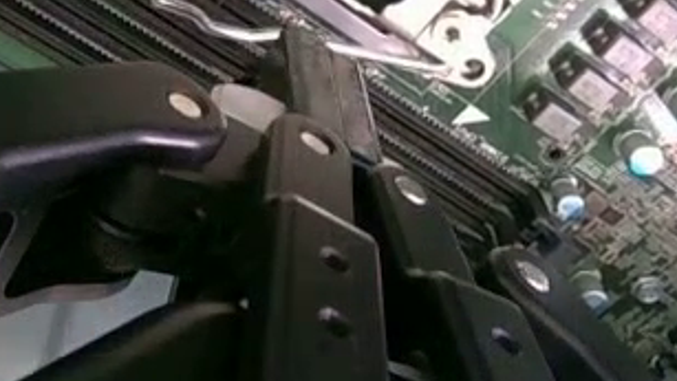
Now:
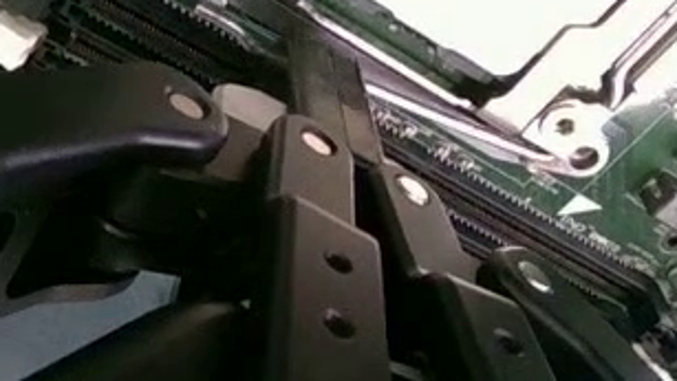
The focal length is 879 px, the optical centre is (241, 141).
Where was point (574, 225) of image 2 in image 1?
[467, 135]
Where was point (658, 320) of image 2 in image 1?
[535, 219]
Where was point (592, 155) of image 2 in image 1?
[480, 67]
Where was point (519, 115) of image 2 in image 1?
[413, 22]
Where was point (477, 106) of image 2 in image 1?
[377, 13]
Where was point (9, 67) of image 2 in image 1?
out of view
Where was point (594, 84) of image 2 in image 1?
out of view
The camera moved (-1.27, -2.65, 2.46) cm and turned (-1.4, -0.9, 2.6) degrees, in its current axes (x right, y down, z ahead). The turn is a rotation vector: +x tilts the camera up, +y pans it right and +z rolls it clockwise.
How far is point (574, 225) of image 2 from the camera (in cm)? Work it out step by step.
In image 1: (467, 135)
Lens distortion: small
Without the rotation = (467, 135) rotated by (1.4, 0.9, -2.6) degrees = (481, 103)
Disparity in y = 103 - 225 = -122 px
Pixels from centre = 103 - 141 = -38 px
Depth = (focal length * move down - pixels from centre * move ahead) / disparity = (879 * (-2.65) - (-38) * 2.46) / (-122) = (-2329.35 - (-93.48)) / (-122) = -2235.87 / (-122) = 18.3 cm
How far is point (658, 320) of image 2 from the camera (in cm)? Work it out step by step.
In image 1: (535, 219)
Lens distortion: small
Without the rotation = (535, 219) rotated by (1.4, 0.9, -2.6) degrees = (553, 184)
Disparity in y = 184 - 320 = -136 px
Pixels from centre = 184 - 141 = 43 px
Depth = (focal length * move down - pixels from centre * move ahead) / disparity = (879 * (-2.65) - 43 * 2.46) / (-136) = (-2329.35 - 105.78) / (-136) = -2435.13 / (-136) = 17.9 cm
